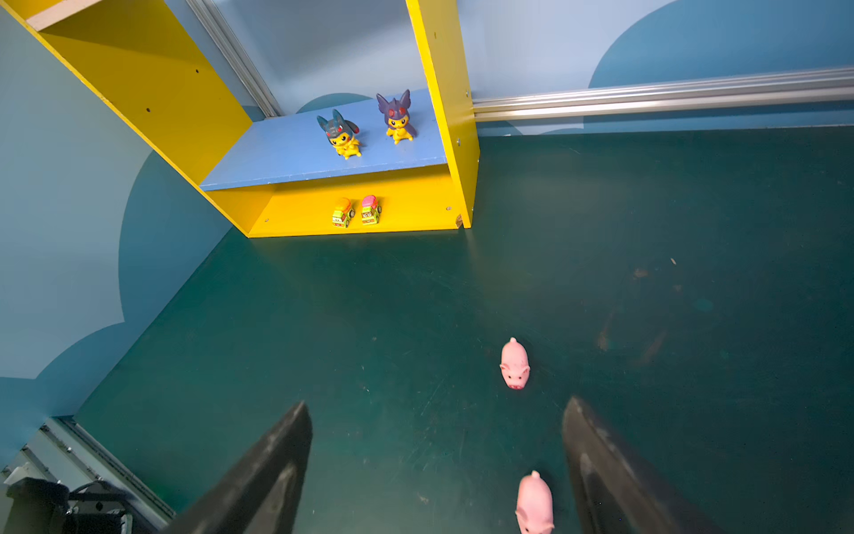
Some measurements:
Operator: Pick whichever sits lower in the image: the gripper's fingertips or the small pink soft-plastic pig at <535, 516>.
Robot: the small pink soft-plastic pig at <535, 516>
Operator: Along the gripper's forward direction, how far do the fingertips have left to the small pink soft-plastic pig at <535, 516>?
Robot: approximately 3.2 in
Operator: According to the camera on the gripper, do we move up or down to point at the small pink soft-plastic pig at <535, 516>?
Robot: down
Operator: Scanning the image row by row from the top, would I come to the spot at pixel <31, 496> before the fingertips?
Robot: no
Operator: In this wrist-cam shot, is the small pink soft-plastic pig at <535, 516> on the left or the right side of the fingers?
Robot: right
